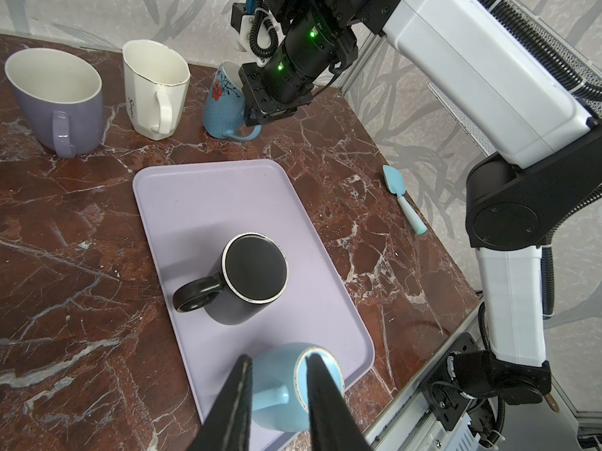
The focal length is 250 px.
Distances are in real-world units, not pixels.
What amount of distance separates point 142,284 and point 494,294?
1.461 ft

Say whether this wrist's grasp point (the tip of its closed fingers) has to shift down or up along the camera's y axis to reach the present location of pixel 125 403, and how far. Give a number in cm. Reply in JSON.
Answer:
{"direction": "down", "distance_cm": 11.7}

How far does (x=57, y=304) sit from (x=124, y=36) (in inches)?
19.18

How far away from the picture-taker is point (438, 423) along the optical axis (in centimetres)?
42.1

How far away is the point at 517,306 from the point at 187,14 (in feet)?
2.375

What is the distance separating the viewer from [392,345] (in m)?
0.454

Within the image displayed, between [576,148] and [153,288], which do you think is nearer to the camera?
[576,148]

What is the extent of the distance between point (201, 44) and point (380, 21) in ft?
1.593

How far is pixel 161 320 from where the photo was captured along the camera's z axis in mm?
290

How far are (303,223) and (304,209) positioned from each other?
23 millimetres

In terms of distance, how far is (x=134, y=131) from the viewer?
0.387m

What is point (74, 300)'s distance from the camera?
255 mm

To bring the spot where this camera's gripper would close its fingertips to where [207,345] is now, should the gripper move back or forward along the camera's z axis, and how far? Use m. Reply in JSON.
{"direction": "forward", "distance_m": 0.208}

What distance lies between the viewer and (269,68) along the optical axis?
31.9 centimetres

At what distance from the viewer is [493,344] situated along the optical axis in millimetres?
393

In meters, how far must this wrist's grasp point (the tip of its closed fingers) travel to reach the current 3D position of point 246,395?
0.018

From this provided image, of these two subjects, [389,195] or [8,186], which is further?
[389,195]

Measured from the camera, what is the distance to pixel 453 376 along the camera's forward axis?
1.526 feet

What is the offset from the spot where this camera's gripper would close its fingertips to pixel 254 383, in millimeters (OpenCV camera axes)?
(-43, 112, 181)

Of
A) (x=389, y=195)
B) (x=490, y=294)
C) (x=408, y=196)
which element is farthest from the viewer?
(x=408, y=196)

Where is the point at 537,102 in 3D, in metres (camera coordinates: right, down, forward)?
(0.199, -0.097, 0.232)

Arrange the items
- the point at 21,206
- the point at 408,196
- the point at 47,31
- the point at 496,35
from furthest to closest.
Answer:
1. the point at 408,196
2. the point at 47,31
3. the point at 21,206
4. the point at 496,35

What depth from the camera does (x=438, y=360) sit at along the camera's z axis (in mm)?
493

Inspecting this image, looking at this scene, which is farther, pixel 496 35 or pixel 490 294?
pixel 490 294

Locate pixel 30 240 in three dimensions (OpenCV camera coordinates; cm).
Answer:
(-30.4, 1.5, 25.8)

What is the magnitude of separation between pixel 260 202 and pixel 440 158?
1.851ft

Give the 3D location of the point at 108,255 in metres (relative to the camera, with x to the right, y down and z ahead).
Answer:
(-0.237, 0.034, 0.291)
